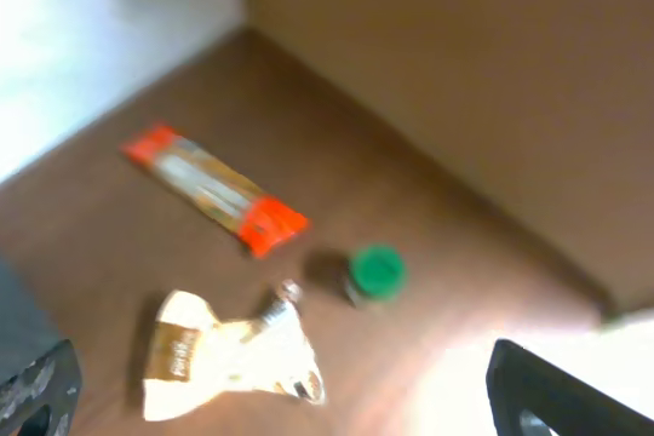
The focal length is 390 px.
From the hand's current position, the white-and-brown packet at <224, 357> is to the left.
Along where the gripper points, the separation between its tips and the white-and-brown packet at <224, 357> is 29.5 cm.
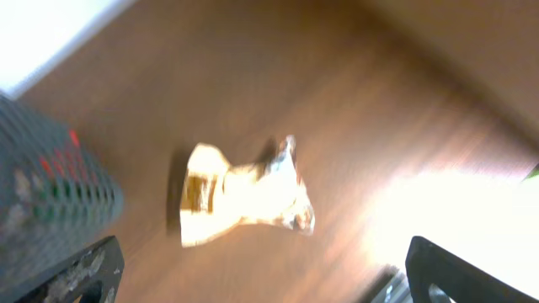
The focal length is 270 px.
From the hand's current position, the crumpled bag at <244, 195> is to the left.
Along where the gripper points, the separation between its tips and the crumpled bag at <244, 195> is 30.9 cm.
